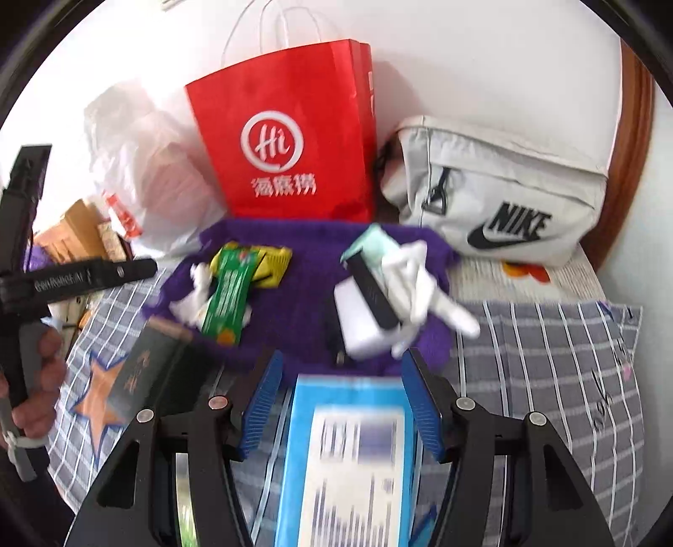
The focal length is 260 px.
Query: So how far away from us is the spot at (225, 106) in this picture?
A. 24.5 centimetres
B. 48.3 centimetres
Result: A. 24.5 centimetres
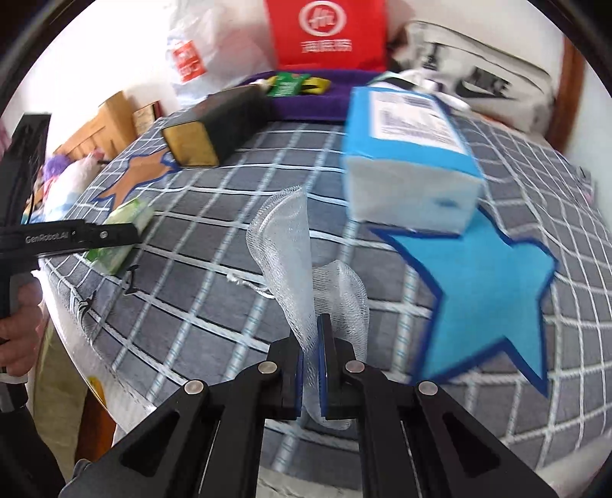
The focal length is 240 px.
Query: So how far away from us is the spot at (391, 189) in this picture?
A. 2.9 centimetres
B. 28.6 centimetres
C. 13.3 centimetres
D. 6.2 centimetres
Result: C. 13.3 centimetres
